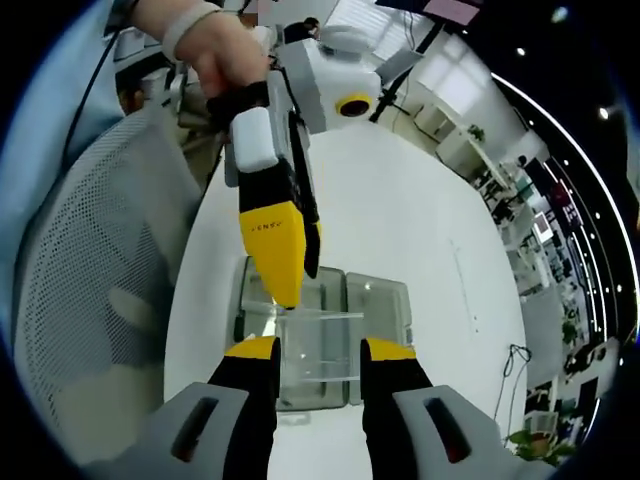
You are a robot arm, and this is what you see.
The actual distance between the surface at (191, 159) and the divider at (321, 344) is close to 1447 mm.
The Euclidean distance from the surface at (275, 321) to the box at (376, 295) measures 139 mm.
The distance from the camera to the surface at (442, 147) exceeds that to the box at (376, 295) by 2830 mm.
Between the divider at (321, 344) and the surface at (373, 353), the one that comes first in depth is the surface at (373, 353).
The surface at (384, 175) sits 496 mm from the camera.
